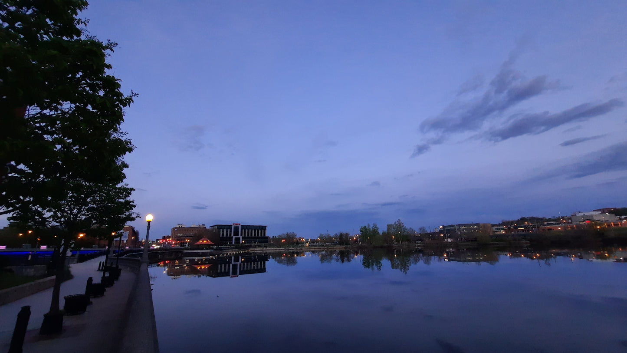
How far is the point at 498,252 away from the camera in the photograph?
76.1m

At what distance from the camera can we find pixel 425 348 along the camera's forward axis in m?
11.2

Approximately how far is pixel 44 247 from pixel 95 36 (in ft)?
218

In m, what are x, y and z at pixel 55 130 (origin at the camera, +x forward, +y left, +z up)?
(4.98, 4.50, 0.79)

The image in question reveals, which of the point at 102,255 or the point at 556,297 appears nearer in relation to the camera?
the point at 556,297

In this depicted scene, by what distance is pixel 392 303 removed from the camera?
60.9ft

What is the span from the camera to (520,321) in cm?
1454

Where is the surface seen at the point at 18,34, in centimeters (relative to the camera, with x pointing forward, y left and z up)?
(422, 436, 209)

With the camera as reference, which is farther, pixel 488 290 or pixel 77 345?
pixel 488 290

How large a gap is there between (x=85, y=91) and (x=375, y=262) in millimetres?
53226

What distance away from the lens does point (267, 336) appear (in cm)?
1251

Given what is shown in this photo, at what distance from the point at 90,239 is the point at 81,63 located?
1589 centimetres

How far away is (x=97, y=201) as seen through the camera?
43.6 ft

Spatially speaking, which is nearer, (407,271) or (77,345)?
(77,345)

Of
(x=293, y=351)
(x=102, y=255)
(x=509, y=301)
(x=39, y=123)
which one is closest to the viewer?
(x=39, y=123)

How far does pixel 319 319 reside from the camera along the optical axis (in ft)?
49.7

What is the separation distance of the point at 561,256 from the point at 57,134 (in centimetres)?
7419

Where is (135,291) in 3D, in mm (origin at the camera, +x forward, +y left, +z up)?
(10367, 6473, -4189)

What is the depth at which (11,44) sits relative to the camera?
3510 mm

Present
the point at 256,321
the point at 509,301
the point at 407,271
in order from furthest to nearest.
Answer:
1. the point at 407,271
2. the point at 509,301
3. the point at 256,321

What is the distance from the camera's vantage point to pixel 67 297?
10.9 metres

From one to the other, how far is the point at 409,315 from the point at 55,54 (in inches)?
678

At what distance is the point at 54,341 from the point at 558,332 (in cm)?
1918
